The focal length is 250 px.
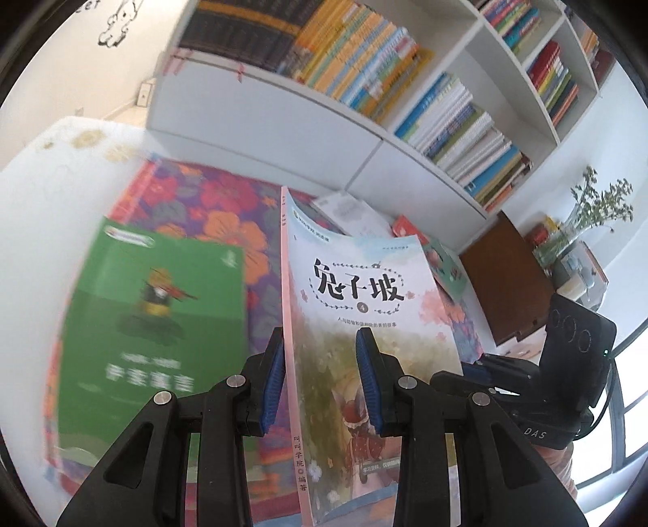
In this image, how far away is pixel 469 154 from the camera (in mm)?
561

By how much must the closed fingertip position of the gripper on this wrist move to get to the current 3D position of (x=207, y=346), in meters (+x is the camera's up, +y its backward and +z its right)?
(-0.029, -0.055, -0.094)

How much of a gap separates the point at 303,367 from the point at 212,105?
1.636ft

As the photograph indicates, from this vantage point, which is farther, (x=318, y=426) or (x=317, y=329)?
(x=317, y=329)

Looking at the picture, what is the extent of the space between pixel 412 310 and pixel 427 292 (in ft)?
0.085

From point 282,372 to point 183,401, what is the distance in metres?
0.044

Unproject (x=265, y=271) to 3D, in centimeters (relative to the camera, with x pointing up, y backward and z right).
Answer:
(-0.2, -31.5, -7.2)

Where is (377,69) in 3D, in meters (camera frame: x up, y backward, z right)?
(0.424, -0.391, 0.118)

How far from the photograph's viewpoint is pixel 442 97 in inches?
17.02

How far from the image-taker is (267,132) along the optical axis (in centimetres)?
45.0

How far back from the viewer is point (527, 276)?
55.3 cm

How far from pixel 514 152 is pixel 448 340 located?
2.396 ft

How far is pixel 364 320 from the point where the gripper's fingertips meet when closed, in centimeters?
4.0

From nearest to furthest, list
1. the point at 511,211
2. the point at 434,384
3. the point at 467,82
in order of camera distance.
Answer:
1. the point at 434,384
2. the point at 467,82
3. the point at 511,211

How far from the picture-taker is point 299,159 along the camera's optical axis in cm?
51.1

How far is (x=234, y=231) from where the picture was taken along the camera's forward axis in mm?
325

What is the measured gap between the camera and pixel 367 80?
414 mm

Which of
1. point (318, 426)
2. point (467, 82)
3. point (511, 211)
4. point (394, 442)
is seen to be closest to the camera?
point (318, 426)

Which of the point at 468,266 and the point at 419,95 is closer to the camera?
the point at 419,95

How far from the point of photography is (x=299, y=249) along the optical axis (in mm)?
150

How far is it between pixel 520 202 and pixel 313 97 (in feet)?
2.506

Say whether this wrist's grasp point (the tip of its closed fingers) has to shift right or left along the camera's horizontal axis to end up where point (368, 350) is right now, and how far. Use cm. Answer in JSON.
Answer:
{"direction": "right", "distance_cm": 2.0}

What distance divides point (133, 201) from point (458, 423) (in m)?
0.384

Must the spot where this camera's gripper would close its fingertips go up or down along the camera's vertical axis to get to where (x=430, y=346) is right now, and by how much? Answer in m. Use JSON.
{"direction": "down", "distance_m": 0.026}

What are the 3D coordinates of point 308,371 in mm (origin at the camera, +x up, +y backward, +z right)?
(-51, -118, -6)

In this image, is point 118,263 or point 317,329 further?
point 118,263

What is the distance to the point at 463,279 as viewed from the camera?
26.33 inches
